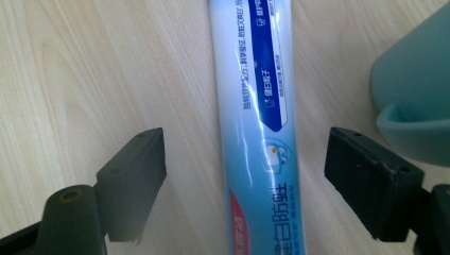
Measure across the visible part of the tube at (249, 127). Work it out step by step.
True size ~ 3.5 cm
Opposite edges: (221, 129), (294, 124)
Size in pixels = sqrt((294 - 221)**2 + (129 - 124)**2) = 73 px
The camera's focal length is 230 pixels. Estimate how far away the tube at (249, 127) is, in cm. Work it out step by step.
Depth = focal length * true size / size in pixels = 230 * 3.5 / 73 = 11.0 cm
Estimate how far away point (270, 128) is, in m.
0.106
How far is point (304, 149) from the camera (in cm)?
13.9
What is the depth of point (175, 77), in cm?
14.3
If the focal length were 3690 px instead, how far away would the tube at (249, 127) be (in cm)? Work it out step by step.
Depth = focal length * true size / size in pixels = 3690 * 3.5 / 73 = 176.9 cm
